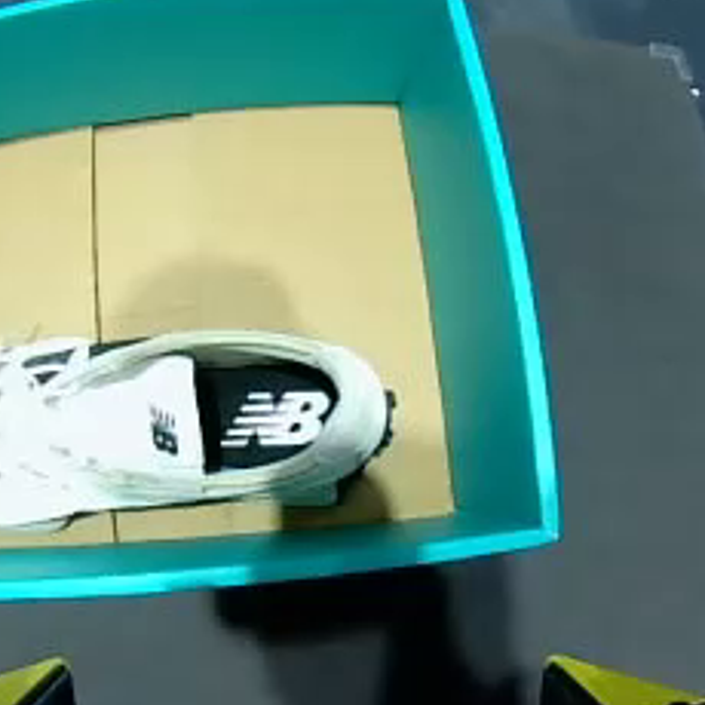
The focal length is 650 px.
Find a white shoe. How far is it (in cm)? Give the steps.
Position in the image: (127, 424)
Edges: (128, 344), (145, 511)
Size in the image = sqrt((145 - 128)^2 + (511 - 344)^2) = 168 px
Real size: about 8.3 cm
Depth = focal length * real size / size in the image = 650 * 8.3 / 168 = 32.1 cm
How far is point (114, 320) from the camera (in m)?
0.393
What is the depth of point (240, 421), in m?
0.352
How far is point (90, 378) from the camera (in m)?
0.296
